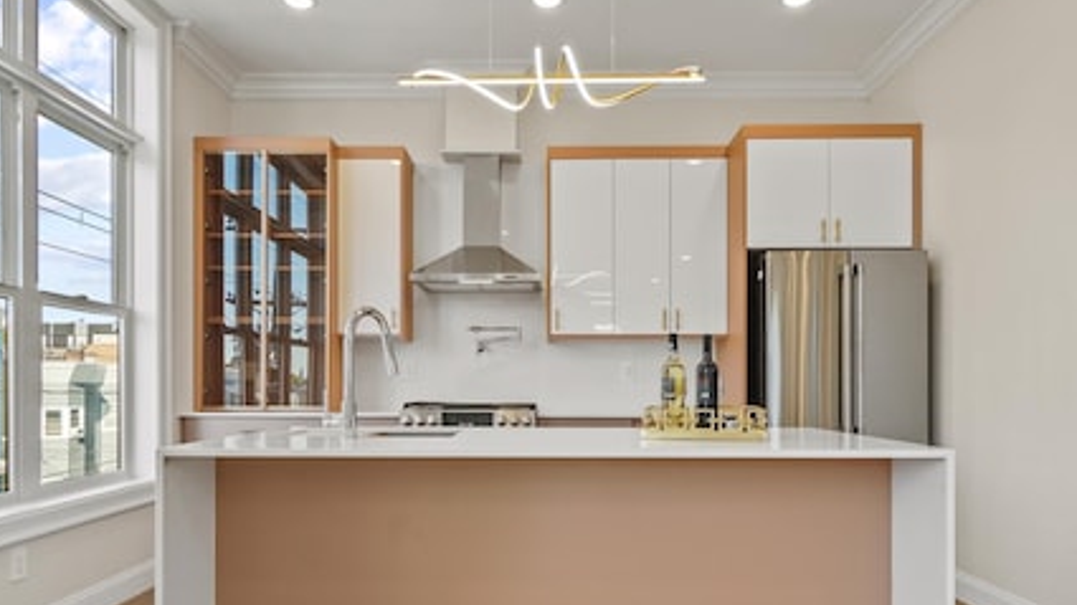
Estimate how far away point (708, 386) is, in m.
2.219
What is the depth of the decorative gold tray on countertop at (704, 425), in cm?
217.6
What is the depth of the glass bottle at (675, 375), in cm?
232.8
